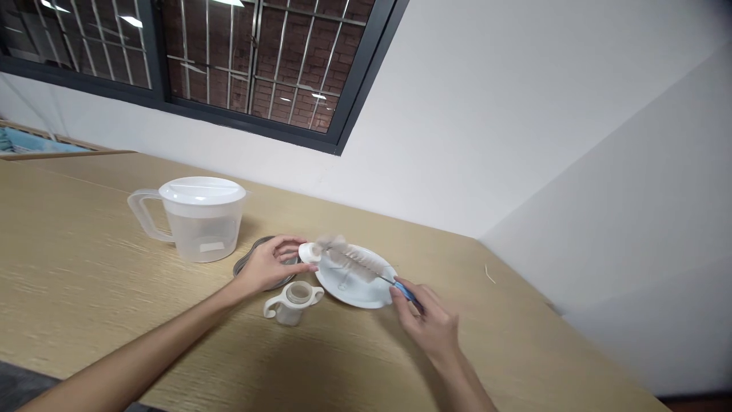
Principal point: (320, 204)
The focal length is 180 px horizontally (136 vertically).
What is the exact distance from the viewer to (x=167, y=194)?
0.979ft

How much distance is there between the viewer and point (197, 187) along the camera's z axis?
31.7cm

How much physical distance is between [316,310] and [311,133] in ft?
2.602

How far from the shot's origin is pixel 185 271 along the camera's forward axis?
362mm

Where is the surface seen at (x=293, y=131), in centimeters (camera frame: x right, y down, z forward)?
(-11.5, -42.1, 76.7)

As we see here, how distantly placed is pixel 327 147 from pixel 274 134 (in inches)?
9.66

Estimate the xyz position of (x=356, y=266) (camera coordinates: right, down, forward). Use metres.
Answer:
(0.061, 0.138, 0.300)

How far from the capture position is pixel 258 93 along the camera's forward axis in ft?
4.924

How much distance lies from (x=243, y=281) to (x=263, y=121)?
31.66 inches

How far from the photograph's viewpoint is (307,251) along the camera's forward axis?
29.7cm

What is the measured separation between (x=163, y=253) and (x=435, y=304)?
53.7 cm

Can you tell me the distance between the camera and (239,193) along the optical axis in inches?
13.53

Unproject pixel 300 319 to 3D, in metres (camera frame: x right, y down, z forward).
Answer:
(-0.035, 0.264, 0.312)

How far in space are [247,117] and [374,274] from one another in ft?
2.910

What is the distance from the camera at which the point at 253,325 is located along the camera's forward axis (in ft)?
0.973

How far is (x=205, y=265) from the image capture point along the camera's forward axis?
38.6cm

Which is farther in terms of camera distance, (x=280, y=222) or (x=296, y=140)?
(x=296, y=140)

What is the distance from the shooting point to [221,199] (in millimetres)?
326

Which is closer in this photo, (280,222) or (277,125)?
(280,222)

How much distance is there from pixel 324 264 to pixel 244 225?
0.283 m
